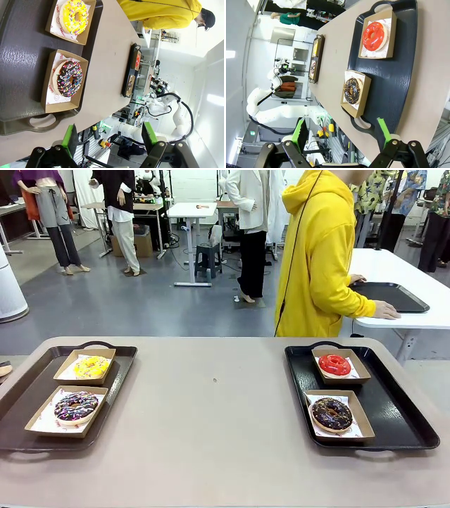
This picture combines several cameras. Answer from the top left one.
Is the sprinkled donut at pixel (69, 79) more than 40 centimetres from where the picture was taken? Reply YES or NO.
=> NO
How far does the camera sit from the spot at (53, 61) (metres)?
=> 0.245
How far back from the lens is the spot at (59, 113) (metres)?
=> 0.337
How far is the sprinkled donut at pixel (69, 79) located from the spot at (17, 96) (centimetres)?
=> 13.3
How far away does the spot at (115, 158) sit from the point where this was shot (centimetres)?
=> 348.9
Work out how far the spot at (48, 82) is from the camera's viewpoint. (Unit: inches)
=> 9.8
